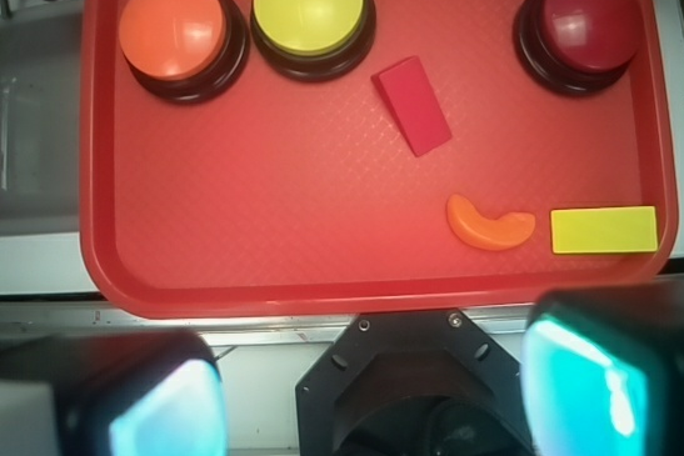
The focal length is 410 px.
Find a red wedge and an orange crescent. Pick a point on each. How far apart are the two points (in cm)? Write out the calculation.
Red wedge: at (414, 105), depth ~ 28.2 cm
Orange crescent: at (490, 225), depth ~ 28.1 cm
Difference across the image ~ 9.7 cm
Depth difference = 28.2 - 28.1 = 0.1 cm
Straight-line distance = sqrt(difference across the image**2 + depth difference**2) = sqrt(9.7**2 + 0.1**2) = 9.7 cm
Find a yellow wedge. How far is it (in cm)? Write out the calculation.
Position in the image: (604, 228)
Edges: (552, 231), (657, 229)
Apparent size = sqrt((657 - 552)**2 + (231 - 229)**2) = 105 px
Physical size ~ 7.4 cm
Depth = focal length * physical size / apparent size = 410 * 7.4 / 105 = 28.9 cm
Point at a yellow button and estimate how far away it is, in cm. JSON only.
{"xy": [311, 5], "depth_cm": 26.0}
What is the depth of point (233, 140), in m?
0.287
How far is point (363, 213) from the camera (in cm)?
28.7
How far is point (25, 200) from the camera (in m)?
0.297
